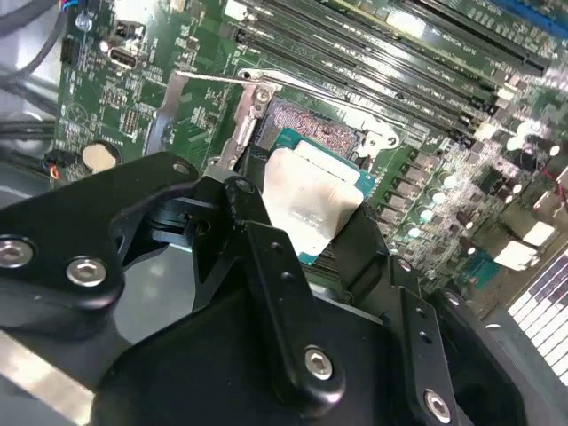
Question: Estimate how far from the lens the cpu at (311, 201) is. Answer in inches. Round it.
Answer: around 6 inches

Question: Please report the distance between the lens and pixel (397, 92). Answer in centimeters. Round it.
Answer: around 20 centimeters

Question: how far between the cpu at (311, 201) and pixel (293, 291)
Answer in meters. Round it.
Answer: around 0.07 meters

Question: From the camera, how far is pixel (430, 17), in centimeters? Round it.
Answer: around 18 centimeters

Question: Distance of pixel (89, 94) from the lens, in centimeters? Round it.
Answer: around 20 centimeters

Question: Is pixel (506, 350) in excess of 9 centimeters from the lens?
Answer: yes

